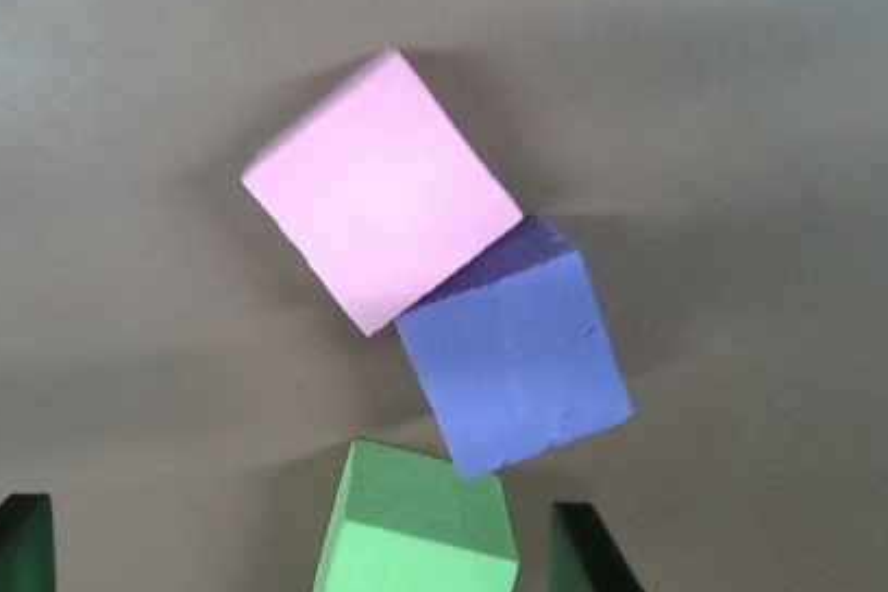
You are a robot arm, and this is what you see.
### In a mirror-image copy of the picture, is the purple block at pixel x=519, y=351 farther left than the pink block at pixel x=384, y=188?
yes

### Counting the purple block at pixel x=519, y=351 and the pink block at pixel x=384, y=188, how many lie further right in the image than the pink block at pixel x=384, y=188: none or one?
one

### If the photo were rotated 90 degrees clockwise, which would be further right: the green block at pixel x=410, y=573 or the purple block at pixel x=519, y=351?
the purple block

